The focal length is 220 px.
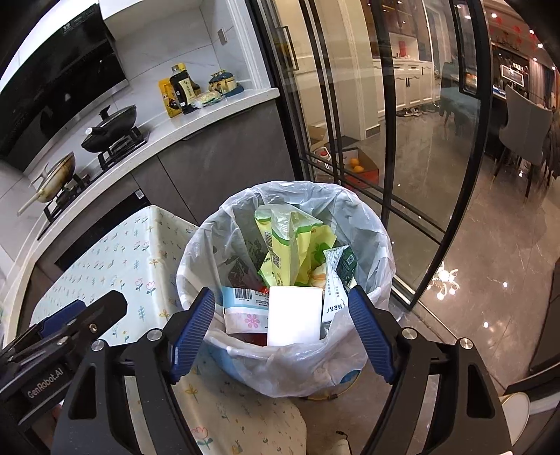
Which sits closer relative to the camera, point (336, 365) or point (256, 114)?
point (336, 365)

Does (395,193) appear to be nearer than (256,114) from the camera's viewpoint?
Yes

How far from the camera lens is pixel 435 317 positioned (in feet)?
2.426

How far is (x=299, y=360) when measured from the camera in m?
0.150

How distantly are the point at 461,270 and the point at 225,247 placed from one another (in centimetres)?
115.6

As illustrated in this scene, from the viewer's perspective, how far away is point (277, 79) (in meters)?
0.714

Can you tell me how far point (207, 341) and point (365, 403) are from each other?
0.795 metres

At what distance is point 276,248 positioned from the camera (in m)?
0.282

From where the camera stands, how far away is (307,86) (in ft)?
2.246

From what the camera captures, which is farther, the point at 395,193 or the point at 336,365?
the point at 395,193

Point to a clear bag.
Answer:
[361, 224]

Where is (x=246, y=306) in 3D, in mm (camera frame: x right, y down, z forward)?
(-52, 105, 310)

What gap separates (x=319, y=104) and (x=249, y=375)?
32.34 inches

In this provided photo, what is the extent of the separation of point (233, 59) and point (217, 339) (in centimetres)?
116.5

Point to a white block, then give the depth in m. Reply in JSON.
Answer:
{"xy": [295, 315], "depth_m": 0.257}

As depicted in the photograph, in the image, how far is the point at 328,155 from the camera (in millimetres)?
820

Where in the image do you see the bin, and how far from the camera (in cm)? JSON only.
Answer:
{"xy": [280, 354], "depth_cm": 15.5}

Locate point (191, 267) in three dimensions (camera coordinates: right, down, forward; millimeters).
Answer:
(-113, 40, 256)

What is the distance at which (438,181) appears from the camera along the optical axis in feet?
1.460

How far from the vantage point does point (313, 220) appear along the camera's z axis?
0.286 metres
